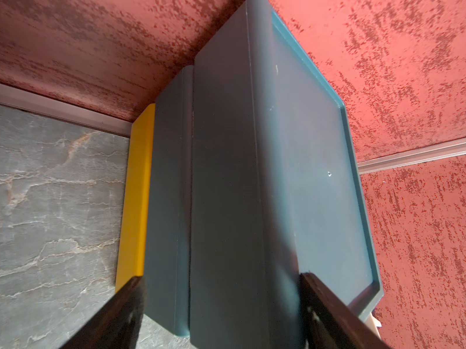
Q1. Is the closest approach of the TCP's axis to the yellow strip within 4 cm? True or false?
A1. False

